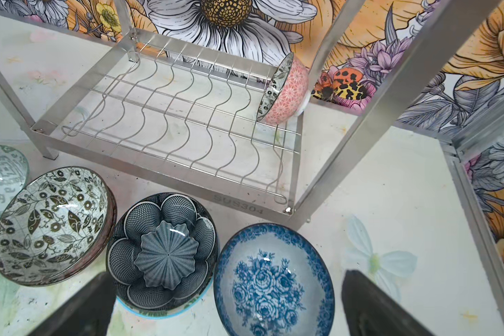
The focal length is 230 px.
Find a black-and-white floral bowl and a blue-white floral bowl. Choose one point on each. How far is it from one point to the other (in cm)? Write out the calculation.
Black-and-white floral bowl: at (164, 241), depth ≈ 29.5 cm
Blue-white floral bowl: at (273, 284), depth ≈ 27.4 cm
Difference in the image plane ≈ 13.9 cm
Depth difference = 29.5 − 27.4 = 2.1 cm
Distance = √(difference in the image plane² + depth difference²) = √(13.9² + 2.1²) = 14.1 cm
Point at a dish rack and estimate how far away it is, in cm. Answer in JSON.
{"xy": [171, 95], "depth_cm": 47.1}
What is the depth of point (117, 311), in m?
0.27
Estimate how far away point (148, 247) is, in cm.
28.7
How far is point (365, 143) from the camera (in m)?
0.18
